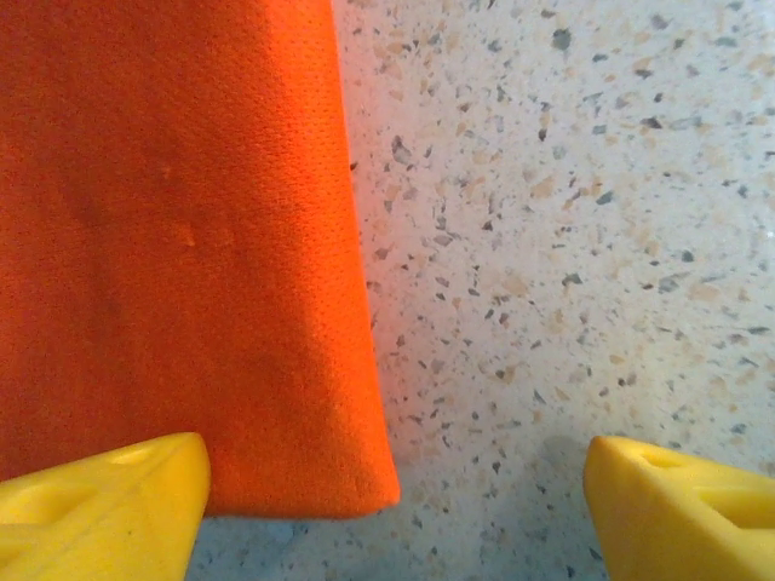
Give me the side offset to the orange t-shirt at <182, 242>, measured from the fingertips. In centimetres, please. Round it. Number only. Use signs: + is left.
+4

What's the approach distance from the fingertips to the orange t-shirt at <182, 242> in centimetres? Round it. Number only.
2

From what the wrist cam shows, up or down to be dead-on the orange t-shirt at <182, 242>?
up

